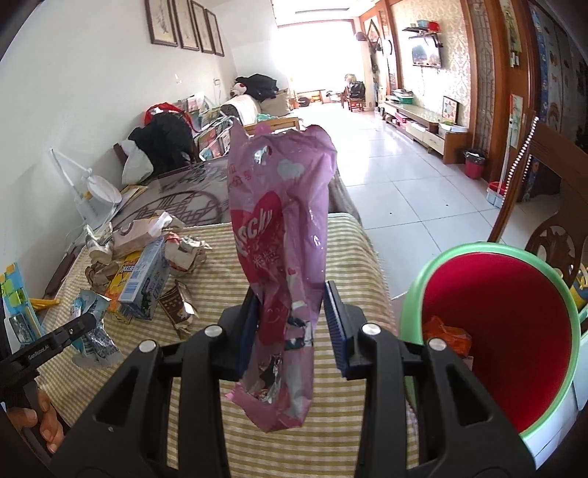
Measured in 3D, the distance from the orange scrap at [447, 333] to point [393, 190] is 1.688 m.
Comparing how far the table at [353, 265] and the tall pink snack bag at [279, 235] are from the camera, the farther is the table.
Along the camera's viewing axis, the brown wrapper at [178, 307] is 0.262 m out.
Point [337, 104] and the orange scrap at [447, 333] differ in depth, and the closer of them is the orange scrap at [447, 333].
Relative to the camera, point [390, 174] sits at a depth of 1.957 m.
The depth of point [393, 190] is 1.747 m.
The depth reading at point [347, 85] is 4.078 m.
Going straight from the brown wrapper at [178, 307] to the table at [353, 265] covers 0.238 m.
